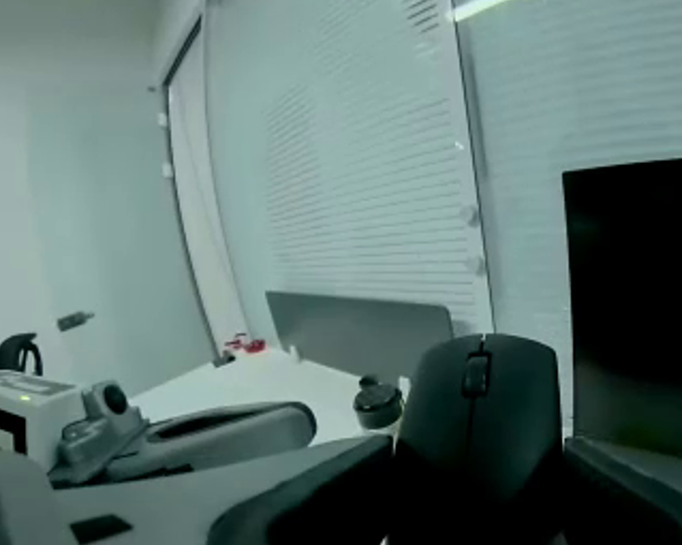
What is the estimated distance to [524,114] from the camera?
0.44 metres

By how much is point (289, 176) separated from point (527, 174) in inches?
29.29

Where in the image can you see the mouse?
(479,473)

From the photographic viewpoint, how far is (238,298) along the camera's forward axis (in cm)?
161.7

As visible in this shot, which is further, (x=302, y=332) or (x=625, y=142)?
(x=302, y=332)

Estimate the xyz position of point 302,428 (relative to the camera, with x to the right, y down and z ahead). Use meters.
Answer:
(-0.024, 0.082, 0.171)

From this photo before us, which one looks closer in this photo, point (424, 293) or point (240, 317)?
point (424, 293)

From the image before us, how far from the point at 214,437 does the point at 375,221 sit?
2.189ft

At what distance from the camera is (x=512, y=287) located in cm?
52.8

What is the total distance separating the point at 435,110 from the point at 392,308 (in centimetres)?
43.4

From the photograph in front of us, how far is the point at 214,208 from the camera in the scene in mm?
1576

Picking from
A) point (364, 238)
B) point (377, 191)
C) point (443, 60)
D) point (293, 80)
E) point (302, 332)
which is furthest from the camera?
point (302, 332)

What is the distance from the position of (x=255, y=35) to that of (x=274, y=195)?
594 millimetres

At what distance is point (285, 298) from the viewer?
114.2cm

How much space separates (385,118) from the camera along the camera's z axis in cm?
67.9

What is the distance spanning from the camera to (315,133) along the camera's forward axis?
0.89 metres

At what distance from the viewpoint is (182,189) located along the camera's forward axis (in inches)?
85.57

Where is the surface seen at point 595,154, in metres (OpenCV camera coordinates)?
(0.363, -0.188, 0.362)
